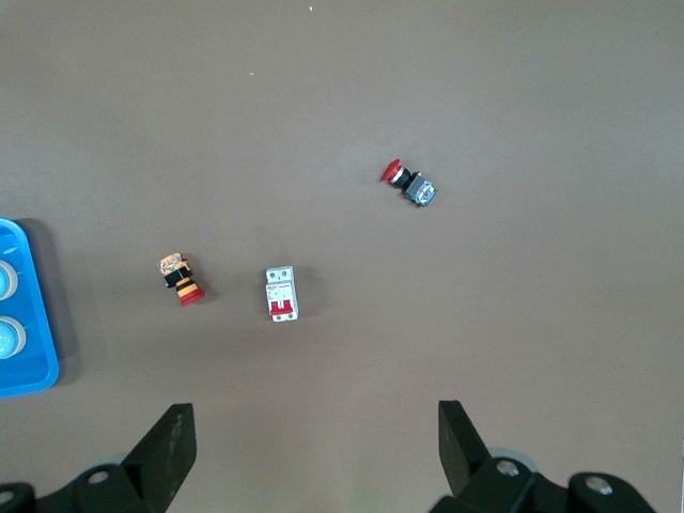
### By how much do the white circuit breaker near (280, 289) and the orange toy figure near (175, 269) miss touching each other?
Around 3.9 in

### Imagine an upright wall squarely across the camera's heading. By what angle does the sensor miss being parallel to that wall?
Around 83 deg

